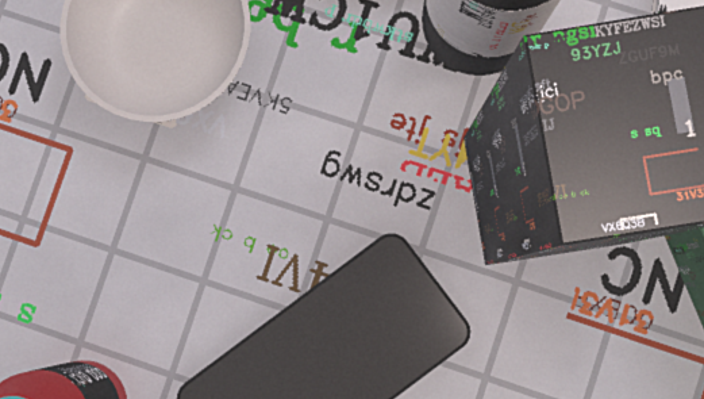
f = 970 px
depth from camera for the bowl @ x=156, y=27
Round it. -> 0.51 m.
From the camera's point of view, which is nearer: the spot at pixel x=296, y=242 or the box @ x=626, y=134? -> The box @ x=626, y=134.
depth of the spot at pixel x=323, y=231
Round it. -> 0.50 m.
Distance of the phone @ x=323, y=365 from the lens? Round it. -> 0.48 m.
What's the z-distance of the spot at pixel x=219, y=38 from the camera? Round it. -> 0.50 m.
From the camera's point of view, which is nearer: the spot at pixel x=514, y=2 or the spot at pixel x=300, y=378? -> The spot at pixel x=514, y=2.
